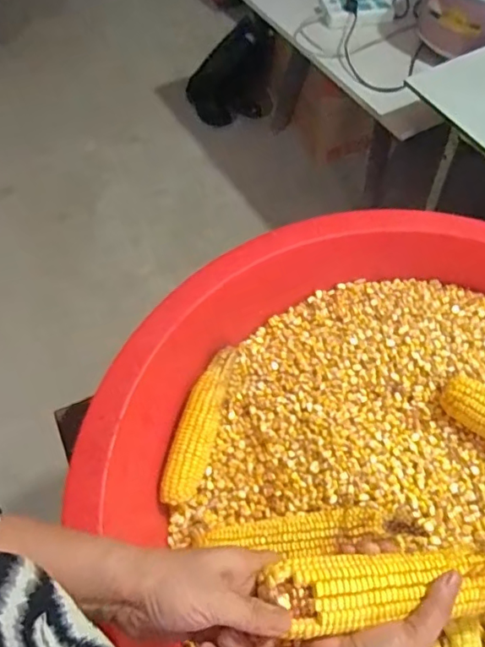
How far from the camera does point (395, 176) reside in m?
1.696

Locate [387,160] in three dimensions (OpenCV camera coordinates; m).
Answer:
(0.479, -0.531, 1.682)

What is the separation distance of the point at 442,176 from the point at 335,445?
77.2 cm

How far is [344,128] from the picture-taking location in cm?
172.5

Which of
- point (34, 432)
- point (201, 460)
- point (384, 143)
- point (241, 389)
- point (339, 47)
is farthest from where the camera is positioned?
point (384, 143)

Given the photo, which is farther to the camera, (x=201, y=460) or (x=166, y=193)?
(x=166, y=193)

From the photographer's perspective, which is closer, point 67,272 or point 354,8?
point 354,8

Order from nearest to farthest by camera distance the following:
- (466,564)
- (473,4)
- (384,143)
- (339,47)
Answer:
(466,564)
(473,4)
(339,47)
(384,143)

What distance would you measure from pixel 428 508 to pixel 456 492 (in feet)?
0.122

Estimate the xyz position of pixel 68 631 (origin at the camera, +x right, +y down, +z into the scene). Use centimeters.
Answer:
(-9.8, 17.6, 29.6)

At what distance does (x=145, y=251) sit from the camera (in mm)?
1741

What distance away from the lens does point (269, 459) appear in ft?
2.013

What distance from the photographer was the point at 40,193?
6.041 ft

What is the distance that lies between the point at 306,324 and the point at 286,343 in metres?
0.039

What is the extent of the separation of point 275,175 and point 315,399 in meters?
1.515

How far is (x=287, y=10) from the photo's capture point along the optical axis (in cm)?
143.3

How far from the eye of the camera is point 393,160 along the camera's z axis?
1.668m

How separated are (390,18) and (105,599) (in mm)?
1504

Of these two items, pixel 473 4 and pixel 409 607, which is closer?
pixel 409 607

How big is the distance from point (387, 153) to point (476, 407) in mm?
1292

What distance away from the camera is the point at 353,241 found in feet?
2.136

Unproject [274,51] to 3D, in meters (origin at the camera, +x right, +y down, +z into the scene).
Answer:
(0.117, -0.926, 1.823)

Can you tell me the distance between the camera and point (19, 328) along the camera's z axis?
5.288ft
